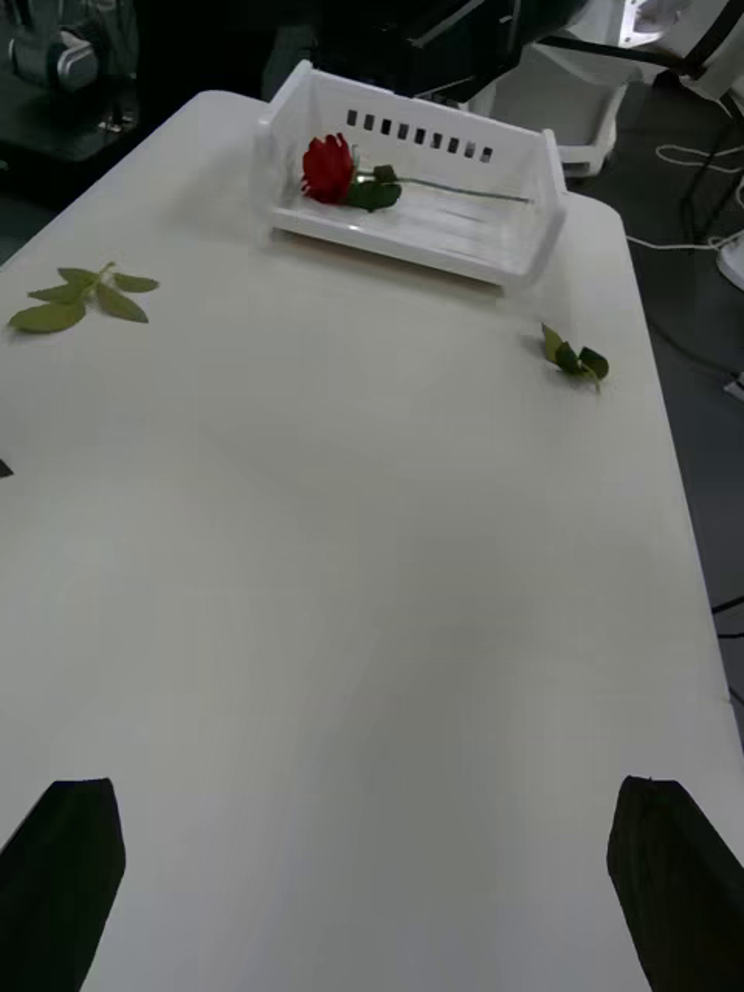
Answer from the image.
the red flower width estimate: 0.062 m
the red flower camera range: 0.775 m
